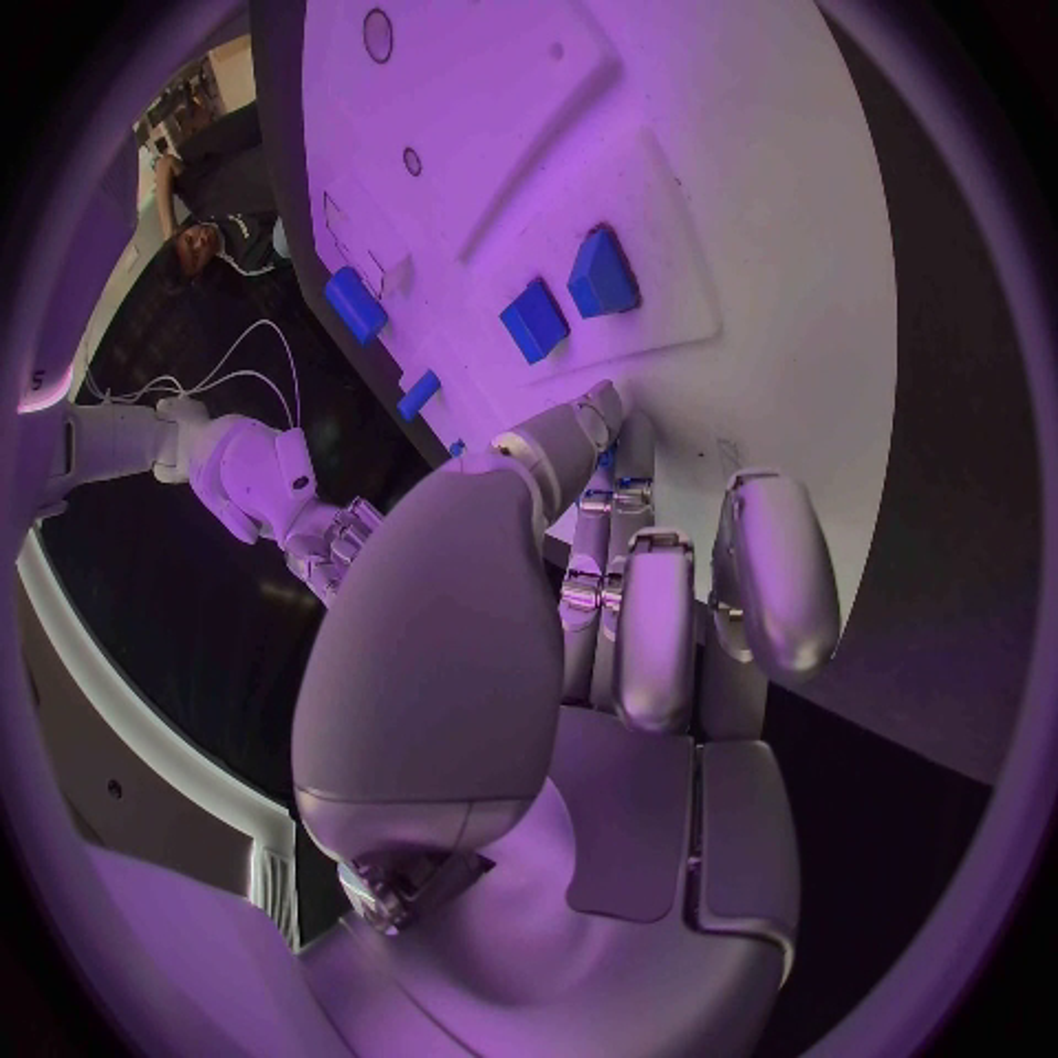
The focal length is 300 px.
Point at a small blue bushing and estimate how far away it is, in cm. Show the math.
Location: (534, 320)
Endpoints: (518, 296), (553, 348)
Apparent size = √((553 - 518)² + (348 - 296)²) = 63 px
True size ≈ 2.1 cm
Distance from the camera = focal length × true size / apparent size = 300 × 2.1 / 63 = 10.0 cm
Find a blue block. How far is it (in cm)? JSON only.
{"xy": [600, 281], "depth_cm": 7.4}
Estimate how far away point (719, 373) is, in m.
0.09
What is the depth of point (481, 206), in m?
0.10
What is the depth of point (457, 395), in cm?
24.7
